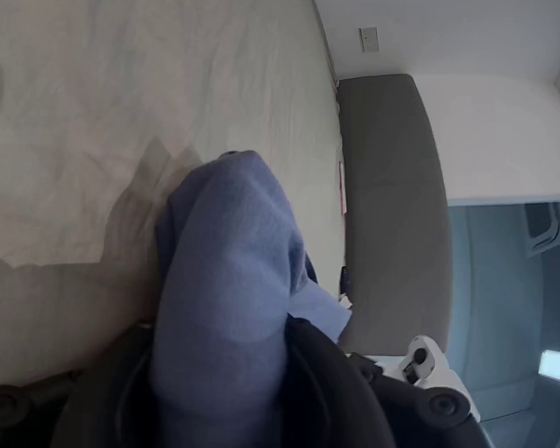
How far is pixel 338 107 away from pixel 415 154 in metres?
0.470

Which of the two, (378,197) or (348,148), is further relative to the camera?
(348,148)

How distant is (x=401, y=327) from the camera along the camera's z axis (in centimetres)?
91.6

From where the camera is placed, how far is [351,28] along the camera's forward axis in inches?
41.06

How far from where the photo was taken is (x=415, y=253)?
99.0 centimetres

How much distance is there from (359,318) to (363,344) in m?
0.111

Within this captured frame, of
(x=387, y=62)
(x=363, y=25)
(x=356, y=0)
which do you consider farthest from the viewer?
(x=387, y=62)

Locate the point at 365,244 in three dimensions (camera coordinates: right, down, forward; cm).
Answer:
(37.3, 9.0, 106.2)

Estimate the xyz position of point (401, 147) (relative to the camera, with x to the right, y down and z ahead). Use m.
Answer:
(0.621, -0.360, 1.141)

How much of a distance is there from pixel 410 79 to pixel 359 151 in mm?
629

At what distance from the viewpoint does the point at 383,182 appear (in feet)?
3.671

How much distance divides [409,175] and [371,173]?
189 mm

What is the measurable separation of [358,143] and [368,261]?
0.582 metres

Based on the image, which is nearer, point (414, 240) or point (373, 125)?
point (414, 240)

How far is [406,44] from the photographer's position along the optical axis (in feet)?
3.542

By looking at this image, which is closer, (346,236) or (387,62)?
(346,236)

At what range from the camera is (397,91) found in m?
1.235

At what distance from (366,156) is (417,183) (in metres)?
0.285

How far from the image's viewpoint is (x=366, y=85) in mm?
1303

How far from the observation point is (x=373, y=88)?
4.204 feet

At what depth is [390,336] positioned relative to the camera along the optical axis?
0.918m

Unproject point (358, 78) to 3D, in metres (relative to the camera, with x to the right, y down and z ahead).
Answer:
(0.522, -0.859, 1.332)

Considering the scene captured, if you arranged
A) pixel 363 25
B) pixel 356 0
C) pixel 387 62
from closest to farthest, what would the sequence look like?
pixel 356 0
pixel 363 25
pixel 387 62
